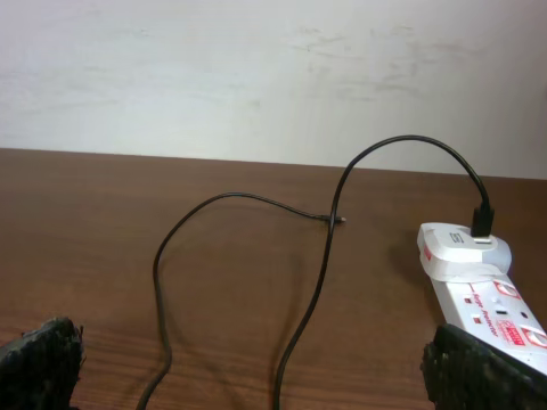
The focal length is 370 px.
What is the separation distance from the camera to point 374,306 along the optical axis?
34.5cm

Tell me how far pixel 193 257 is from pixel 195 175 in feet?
0.694

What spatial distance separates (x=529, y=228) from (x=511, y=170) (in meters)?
0.165

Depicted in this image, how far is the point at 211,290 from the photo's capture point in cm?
35.5

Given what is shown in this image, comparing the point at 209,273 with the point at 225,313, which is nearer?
the point at 225,313

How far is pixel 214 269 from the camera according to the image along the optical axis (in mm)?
382

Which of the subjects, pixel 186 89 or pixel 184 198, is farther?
pixel 186 89

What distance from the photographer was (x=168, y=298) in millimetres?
343

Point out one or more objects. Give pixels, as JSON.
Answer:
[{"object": "cable", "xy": [161, 247]}]

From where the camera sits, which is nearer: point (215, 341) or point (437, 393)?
point (437, 393)

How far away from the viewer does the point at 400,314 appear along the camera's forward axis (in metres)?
0.338

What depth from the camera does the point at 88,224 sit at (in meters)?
0.449

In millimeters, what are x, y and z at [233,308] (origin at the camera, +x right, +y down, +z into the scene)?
(-37, 94, 336)

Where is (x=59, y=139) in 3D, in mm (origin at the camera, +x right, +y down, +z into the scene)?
(-383, -118, 643)

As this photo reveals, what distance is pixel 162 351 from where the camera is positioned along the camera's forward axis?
0.958 feet

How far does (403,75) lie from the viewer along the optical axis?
547 mm

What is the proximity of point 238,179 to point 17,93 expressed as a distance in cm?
41.3

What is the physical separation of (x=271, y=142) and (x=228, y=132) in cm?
7.4
